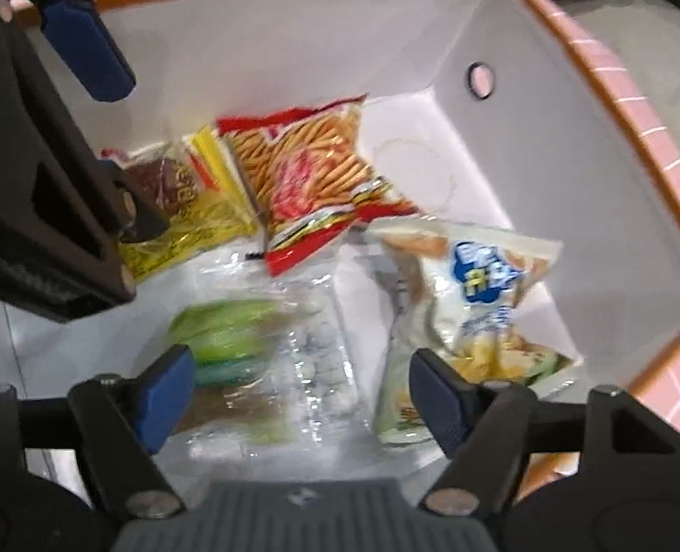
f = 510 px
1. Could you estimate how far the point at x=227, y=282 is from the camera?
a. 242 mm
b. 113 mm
a
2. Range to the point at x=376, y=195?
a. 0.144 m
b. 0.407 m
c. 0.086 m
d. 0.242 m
d
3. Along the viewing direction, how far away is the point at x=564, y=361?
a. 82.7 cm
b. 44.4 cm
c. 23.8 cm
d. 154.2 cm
c
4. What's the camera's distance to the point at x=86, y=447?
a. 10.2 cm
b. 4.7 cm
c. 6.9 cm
c
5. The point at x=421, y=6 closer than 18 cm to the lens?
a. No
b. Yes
a
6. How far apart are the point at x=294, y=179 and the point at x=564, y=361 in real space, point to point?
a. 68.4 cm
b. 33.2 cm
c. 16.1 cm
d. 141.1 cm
c
